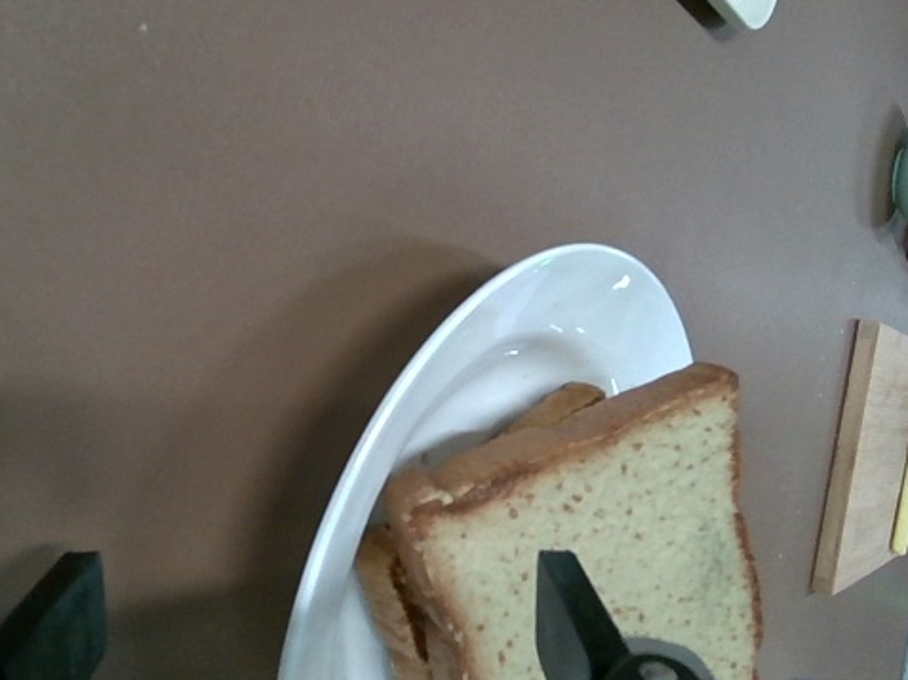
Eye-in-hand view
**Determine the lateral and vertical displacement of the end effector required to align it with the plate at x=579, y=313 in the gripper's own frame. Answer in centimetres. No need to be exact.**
Aligning the claw with the plate at x=579, y=313 in the gripper's frame takes 8 centimetres right and 5 centimetres up.

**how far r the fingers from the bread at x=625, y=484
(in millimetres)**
Right now, the bread at x=625, y=484 is 92 millimetres from the gripper tips.

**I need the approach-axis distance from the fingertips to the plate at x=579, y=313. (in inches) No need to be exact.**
The forward distance from the fingertips along the approach axis to the plate at x=579, y=313 is 3 inches.

